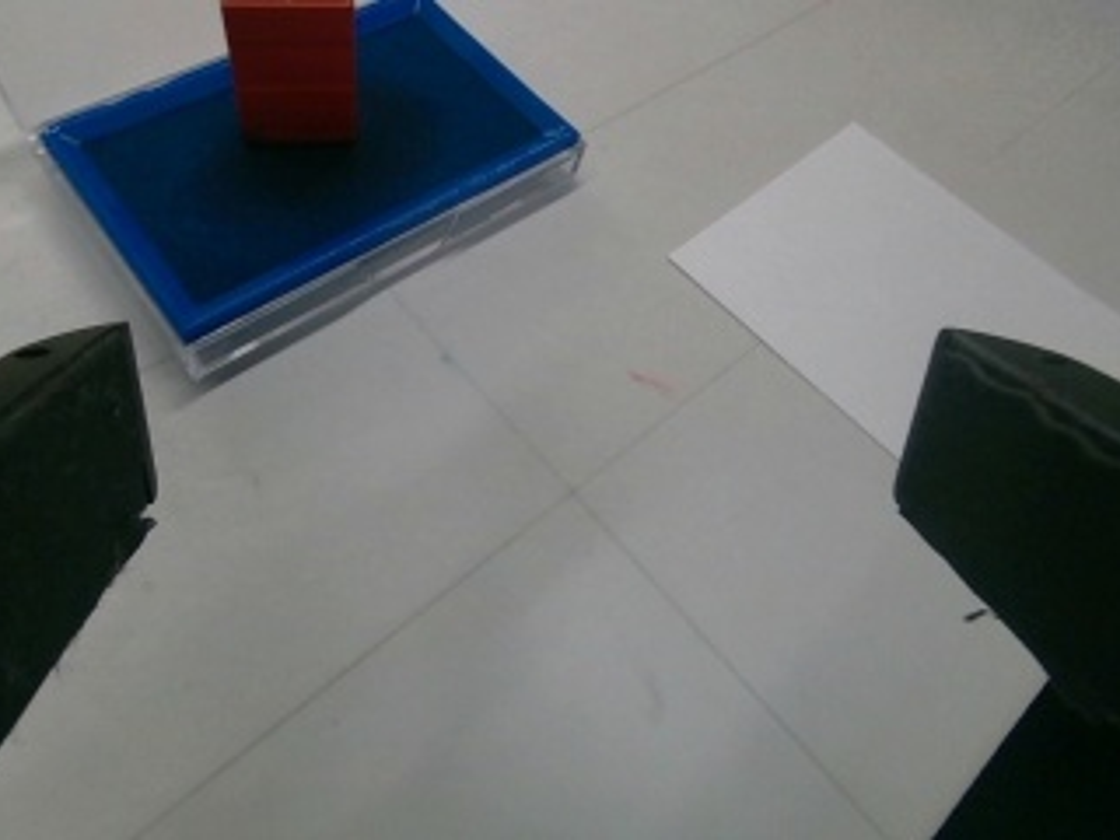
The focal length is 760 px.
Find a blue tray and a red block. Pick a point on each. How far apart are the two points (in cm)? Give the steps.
Blue tray: at (239, 218), depth ≈ 20.4 cm
Red block: at (288, 36), depth ≈ 18.8 cm
Gap in the image plane ≈ 4.5 cm
Depth gap = 20.4 − 18.8 = 1.6 cm
Total distance = √(gap in the image plane² + depth gap²) = √(4.5² + 1.6²) = 4.8 cm
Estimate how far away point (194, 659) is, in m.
0.164
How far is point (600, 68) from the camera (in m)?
0.272
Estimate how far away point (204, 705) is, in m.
0.160
